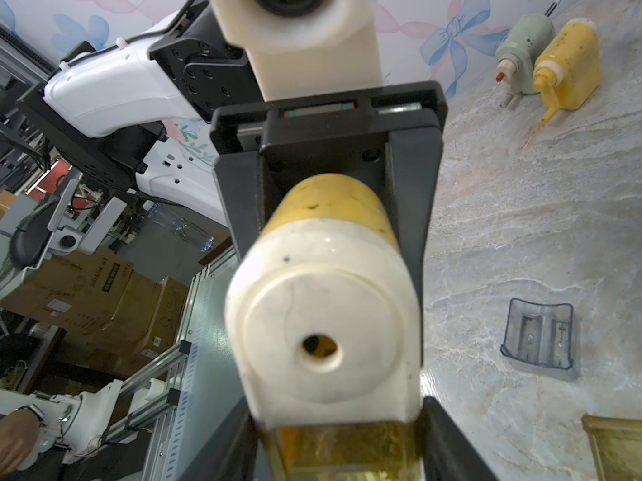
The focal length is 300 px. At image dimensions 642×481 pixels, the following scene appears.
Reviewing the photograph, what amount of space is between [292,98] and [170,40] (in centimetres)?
15.2

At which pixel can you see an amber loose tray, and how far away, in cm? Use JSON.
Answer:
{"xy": [632, 460], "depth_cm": 21.8}

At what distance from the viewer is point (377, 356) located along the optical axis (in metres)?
0.065

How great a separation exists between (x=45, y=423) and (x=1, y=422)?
3.23 inches

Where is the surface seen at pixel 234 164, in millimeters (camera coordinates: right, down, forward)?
(-32, -27, 118)

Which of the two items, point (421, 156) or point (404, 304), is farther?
point (421, 156)

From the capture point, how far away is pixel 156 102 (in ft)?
0.910

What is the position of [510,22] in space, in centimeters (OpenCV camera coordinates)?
(37.2, -39.8, 56.7)

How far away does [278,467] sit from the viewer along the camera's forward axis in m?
0.087

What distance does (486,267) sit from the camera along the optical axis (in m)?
0.371

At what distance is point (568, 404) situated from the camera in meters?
0.258

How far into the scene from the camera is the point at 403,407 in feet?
0.239

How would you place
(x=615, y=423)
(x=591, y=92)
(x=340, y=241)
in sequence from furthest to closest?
(x=591, y=92), (x=615, y=423), (x=340, y=241)

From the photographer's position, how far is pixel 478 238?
398 mm

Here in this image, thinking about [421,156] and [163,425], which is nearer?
[421,156]

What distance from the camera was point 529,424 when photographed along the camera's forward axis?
27.0cm

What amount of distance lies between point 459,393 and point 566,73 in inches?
15.20

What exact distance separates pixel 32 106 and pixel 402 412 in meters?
0.416

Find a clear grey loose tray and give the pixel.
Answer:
[539, 337]
